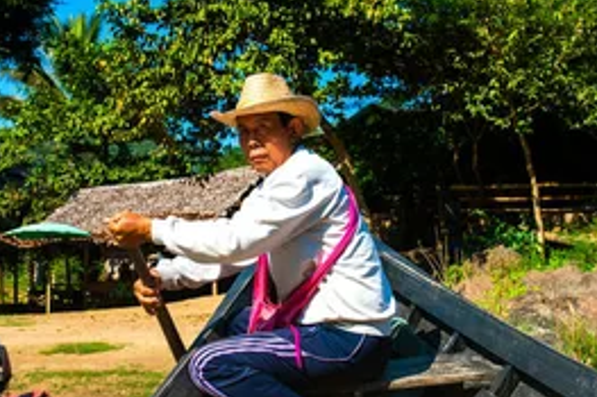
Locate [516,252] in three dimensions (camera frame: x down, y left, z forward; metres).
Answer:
(0.98, -3.93, 17.65)

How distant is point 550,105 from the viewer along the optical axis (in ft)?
60.0

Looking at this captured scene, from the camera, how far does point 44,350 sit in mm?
15084

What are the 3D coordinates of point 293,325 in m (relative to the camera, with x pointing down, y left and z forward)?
(0.49, 0.02, 3.81)

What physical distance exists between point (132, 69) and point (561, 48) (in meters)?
7.65

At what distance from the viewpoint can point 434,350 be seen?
17.0 ft

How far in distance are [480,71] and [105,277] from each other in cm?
1294

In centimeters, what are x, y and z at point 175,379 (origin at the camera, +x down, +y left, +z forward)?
(65, 44, 354)

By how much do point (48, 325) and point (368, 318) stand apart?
17509mm

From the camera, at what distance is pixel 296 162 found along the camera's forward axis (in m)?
3.62

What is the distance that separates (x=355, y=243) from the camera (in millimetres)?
3730

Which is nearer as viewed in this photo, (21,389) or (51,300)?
(21,389)

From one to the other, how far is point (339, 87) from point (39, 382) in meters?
7.36

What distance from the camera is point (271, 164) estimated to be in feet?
12.7

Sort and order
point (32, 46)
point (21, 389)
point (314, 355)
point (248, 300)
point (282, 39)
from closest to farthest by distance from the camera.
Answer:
point (314, 355)
point (248, 300)
point (21, 389)
point (282, 39)
point (32, 46)

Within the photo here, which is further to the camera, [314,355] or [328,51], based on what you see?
[328,51]

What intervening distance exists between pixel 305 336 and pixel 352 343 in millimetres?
183

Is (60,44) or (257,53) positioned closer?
(257,53)

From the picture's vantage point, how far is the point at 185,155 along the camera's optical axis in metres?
19.3

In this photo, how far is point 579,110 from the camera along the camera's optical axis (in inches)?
703

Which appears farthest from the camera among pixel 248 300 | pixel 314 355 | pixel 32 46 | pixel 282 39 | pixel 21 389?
pixel 32 46

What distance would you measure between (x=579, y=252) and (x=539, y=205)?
1.67 meters

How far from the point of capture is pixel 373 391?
3.93 meters
